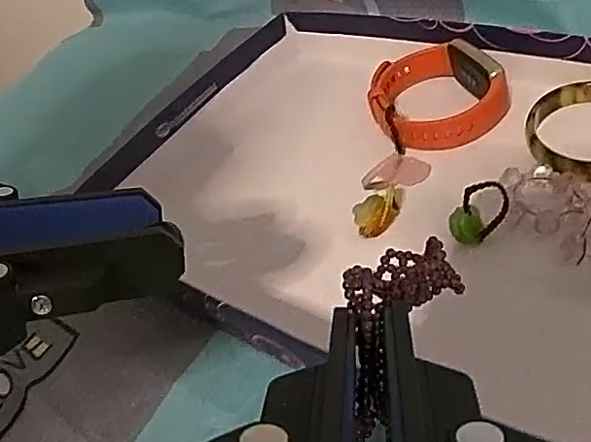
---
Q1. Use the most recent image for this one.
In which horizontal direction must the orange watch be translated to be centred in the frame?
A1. left

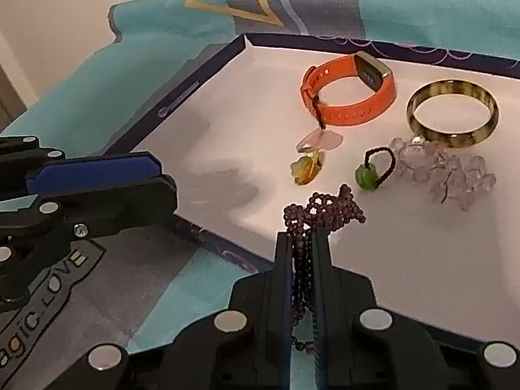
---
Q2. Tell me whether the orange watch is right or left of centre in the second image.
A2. right

